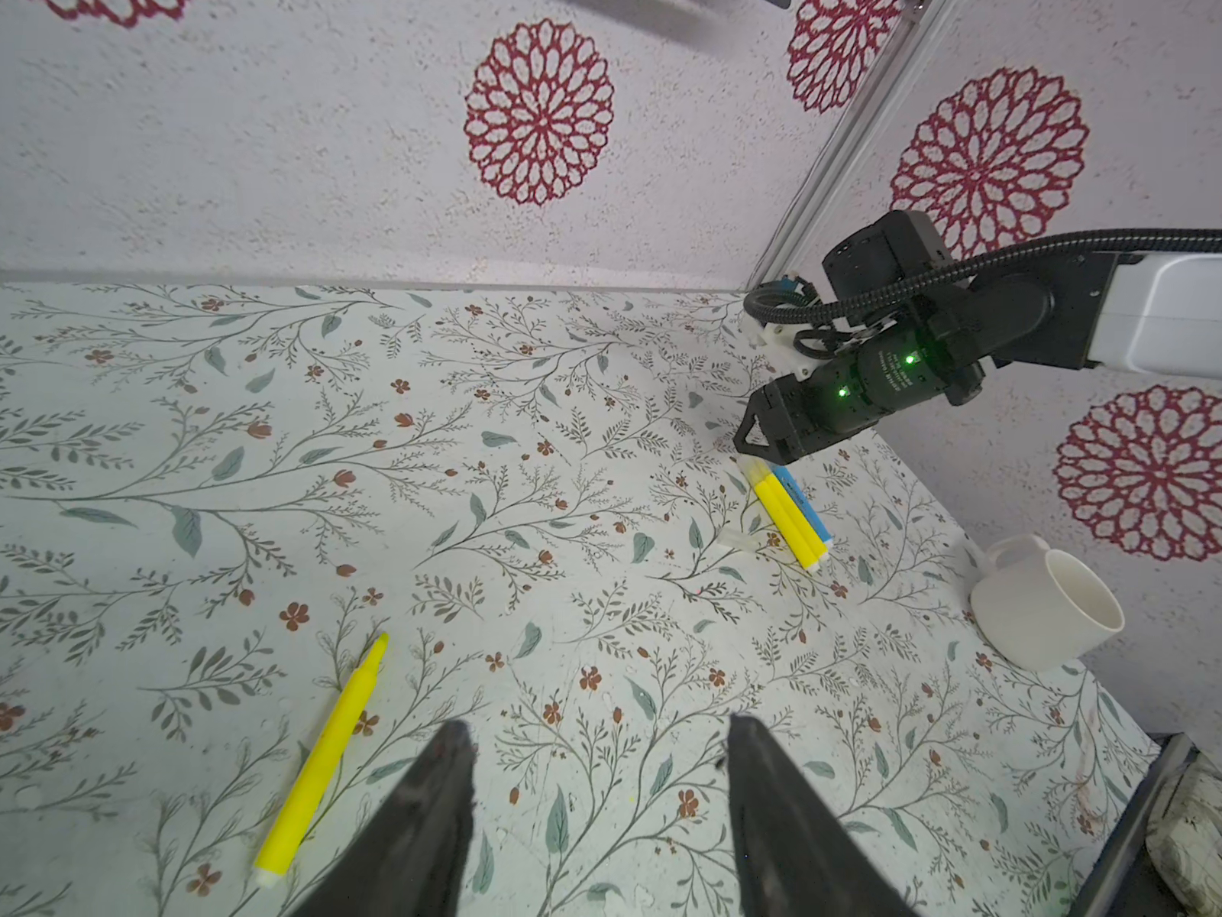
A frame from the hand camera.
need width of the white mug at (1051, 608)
about 5.0 inches
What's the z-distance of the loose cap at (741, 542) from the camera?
about 19.2 inches
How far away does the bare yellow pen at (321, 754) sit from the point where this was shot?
about 10.8 inches
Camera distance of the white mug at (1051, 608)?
about 19.3 inches
